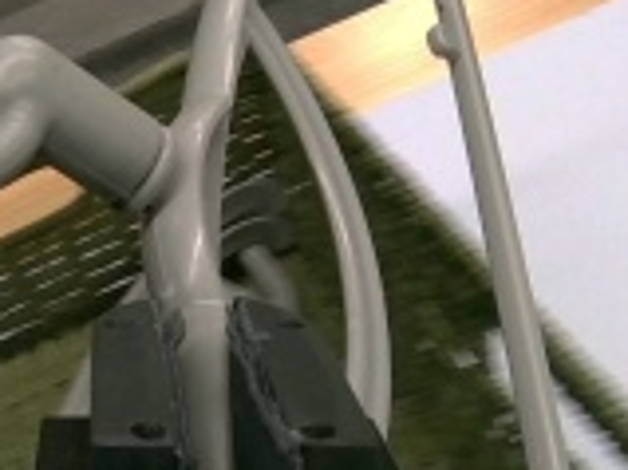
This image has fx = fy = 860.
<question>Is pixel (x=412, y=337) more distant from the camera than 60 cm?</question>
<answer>no</answer>
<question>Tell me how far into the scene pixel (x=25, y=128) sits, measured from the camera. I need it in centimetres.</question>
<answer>9.3 cm</answer>
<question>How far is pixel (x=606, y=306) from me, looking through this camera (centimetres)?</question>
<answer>40.2 cm</answer>
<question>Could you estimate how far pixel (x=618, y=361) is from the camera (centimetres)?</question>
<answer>38.4 cm</answer>
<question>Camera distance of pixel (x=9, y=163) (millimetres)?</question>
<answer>92 mm</answer>
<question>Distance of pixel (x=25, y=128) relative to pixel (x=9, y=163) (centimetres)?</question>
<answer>0.4 cm</answer>
